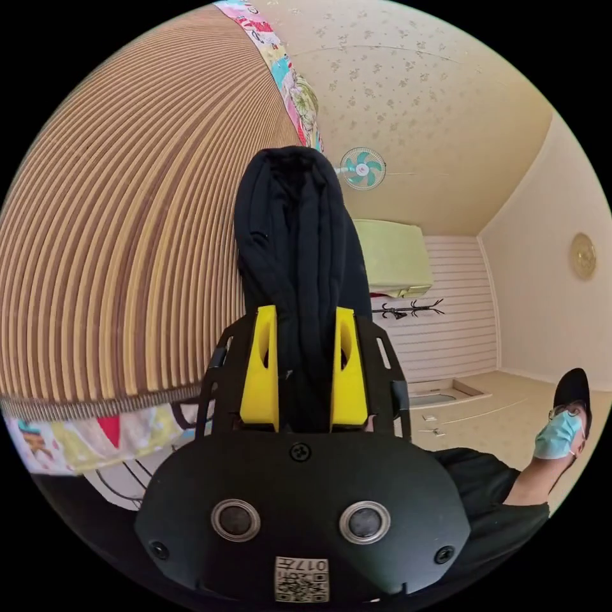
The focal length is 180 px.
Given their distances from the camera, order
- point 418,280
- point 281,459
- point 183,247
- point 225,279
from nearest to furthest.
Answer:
point 281,459 → point 183,247 → point 225,279 → point 418,280

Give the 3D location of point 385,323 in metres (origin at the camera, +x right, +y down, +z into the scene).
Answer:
(1.058, 0.147, 2.354)

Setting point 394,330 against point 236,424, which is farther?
point 394,330

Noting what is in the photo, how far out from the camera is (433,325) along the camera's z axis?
217.2 cm

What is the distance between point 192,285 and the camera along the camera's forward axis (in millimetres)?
136

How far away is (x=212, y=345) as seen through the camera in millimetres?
152

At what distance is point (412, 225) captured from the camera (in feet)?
6.822

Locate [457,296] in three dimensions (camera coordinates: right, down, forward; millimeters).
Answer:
(2163, -241, 2090)

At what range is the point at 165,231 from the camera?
0.107 m

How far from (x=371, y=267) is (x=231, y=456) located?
2.234 m

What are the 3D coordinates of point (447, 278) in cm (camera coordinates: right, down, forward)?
(203.2, -50.4, 215.9)

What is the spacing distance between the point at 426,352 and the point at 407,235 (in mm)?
1609

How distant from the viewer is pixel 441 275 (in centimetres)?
219.2

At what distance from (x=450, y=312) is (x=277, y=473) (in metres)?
2.900

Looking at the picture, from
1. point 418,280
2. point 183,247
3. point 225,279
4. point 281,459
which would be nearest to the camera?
point 281,459

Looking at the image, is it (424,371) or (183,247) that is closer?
(183,247)

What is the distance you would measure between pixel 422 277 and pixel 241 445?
8.052 ft

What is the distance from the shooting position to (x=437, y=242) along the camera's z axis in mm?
2240

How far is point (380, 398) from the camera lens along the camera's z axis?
6.7 centimetres

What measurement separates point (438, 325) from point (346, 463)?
9.142 feet

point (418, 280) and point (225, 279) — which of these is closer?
point (225, 279)

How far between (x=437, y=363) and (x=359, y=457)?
9.247ft

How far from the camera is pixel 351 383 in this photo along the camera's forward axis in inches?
2.89
